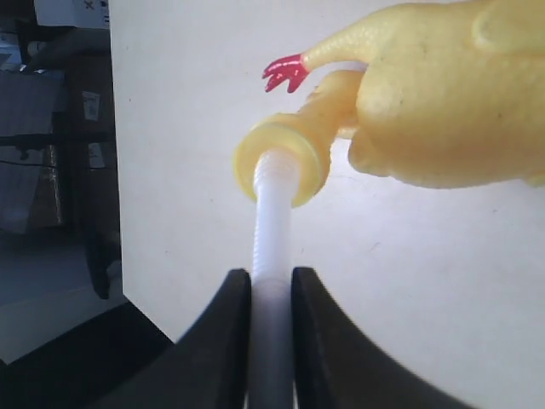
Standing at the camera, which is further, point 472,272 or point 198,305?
point 198,305

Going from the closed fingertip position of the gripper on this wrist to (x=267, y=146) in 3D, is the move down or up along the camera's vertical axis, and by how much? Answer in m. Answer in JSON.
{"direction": "up", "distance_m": 0.048}

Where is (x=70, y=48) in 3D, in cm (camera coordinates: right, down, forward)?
(-71.6, -49.7, 151.4)

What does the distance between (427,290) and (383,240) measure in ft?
0.144

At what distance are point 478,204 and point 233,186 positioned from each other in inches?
10.43

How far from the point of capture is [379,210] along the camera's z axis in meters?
0.299

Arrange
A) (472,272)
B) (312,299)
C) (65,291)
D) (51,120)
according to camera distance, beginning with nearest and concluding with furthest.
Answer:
(312,299), (472,272), (65,291), (51,120)

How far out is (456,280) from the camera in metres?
0.259

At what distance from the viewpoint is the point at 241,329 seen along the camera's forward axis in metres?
0.089

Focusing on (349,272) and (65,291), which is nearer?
(349,272)

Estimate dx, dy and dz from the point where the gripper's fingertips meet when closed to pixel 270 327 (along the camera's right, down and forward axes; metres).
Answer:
(-0.002, -0.001, -0.023)

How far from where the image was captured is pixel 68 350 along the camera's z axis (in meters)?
1.290

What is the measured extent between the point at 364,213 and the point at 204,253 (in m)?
0.276

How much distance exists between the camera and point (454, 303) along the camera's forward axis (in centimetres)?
26.1

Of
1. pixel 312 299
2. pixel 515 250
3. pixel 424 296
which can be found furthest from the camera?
pixel 424 296

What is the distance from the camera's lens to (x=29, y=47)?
1.854m

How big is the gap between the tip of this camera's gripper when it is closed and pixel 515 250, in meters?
0.170

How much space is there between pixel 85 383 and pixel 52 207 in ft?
2.997

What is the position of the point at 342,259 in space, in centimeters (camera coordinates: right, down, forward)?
(5.7, 5.8, 33.4)

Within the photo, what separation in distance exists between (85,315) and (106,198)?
0.504 meters

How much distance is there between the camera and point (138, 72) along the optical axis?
2.070 ft

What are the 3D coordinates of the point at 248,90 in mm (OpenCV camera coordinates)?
(-22, -94, 410)

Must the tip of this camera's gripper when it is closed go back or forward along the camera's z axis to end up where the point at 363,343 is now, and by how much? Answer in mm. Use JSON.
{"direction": "back", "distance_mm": 43}

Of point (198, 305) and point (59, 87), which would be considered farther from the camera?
point (59, 87)

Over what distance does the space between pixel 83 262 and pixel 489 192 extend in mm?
1667

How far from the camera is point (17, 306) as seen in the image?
1.374m

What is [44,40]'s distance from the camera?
1.738 meters
